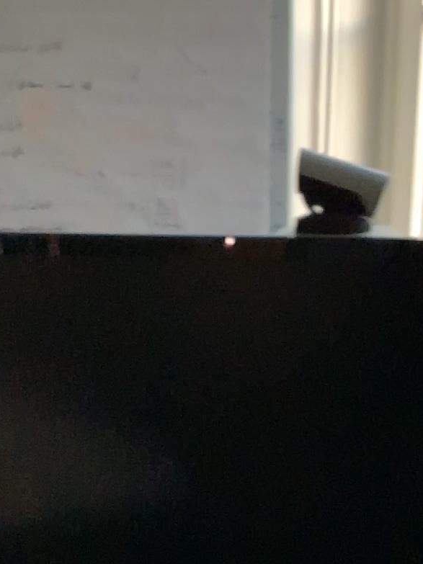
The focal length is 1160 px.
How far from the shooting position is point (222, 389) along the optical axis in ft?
6.00

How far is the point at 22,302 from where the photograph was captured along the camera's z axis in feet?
6.16

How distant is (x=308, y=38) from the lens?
3.18 m

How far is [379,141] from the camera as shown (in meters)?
3.31

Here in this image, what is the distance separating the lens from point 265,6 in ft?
7.67

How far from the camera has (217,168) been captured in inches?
92.0

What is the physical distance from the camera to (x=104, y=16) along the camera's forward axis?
2.35 meters

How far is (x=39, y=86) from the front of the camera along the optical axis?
7.69 feet
